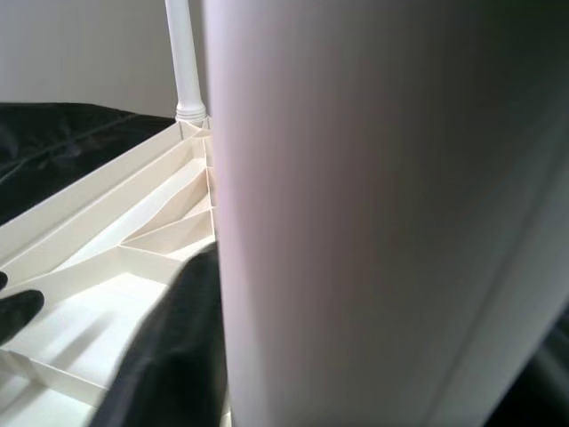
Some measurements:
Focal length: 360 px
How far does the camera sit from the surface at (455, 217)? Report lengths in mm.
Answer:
52mm.
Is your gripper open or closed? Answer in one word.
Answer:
Open
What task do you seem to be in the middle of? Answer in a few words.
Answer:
Assembling a small table or stand
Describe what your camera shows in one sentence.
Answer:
A large, blurry pale cylinder fills much of the close foreground, with a ribbed off-white plastic panel, a thin white post at its corner, and black material around it.
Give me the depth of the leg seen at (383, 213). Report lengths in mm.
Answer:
Maybe 52mm.
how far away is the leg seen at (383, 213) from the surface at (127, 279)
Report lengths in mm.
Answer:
It's about 315mm.
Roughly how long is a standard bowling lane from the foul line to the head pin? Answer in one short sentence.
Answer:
It is 60 feet, or about 18.3 metres, long.
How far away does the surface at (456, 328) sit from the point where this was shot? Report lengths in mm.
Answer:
Close to 61mm.
